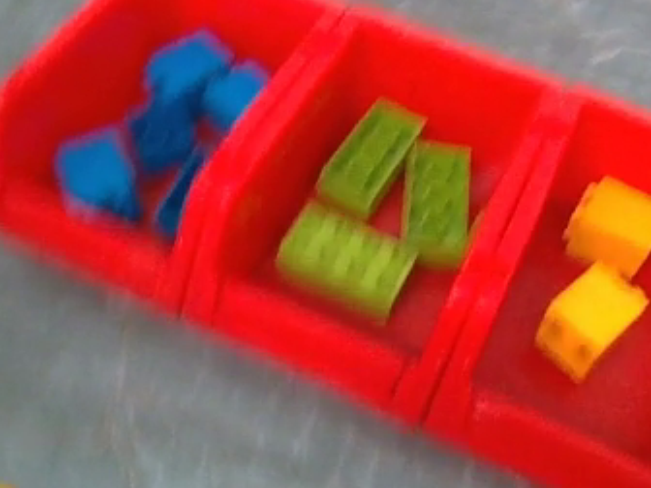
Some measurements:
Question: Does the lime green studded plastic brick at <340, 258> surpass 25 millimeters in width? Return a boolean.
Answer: true

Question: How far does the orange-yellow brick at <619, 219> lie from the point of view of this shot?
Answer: Close to 38.9 centimeters.

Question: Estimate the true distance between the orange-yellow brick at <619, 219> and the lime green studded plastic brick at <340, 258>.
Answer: Around 14.4 centimeters, point to point.

